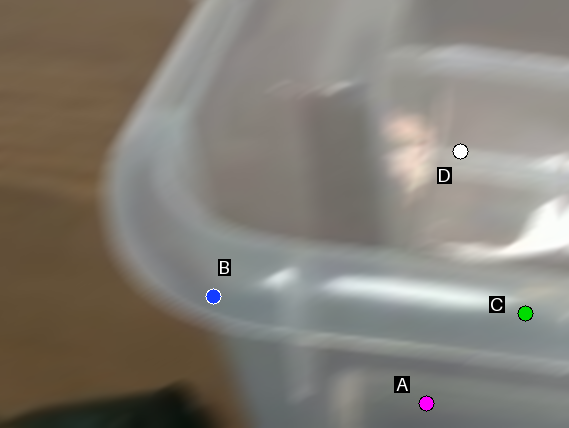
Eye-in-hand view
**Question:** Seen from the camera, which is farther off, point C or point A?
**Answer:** Point A is the more distant one.

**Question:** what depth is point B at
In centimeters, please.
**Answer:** Maybe 13.3 cm.

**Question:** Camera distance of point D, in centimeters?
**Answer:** Close to 34.7 cm.

